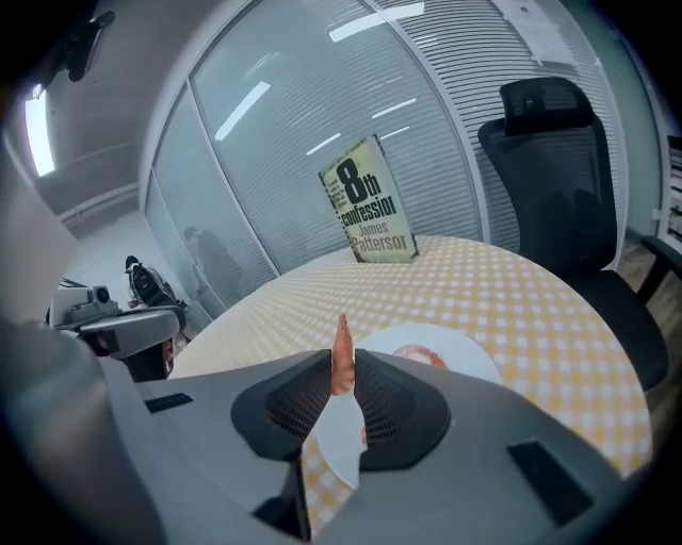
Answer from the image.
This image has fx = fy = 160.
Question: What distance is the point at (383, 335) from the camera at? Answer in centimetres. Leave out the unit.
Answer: 17.1

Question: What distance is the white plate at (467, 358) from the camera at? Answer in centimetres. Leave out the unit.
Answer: 10.5

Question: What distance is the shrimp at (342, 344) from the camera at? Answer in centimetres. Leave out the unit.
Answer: 11.4

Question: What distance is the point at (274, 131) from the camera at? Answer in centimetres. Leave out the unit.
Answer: 54.9

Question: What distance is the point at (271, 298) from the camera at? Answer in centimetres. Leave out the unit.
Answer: 49.2

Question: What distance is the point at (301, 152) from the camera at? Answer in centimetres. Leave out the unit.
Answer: 57.5

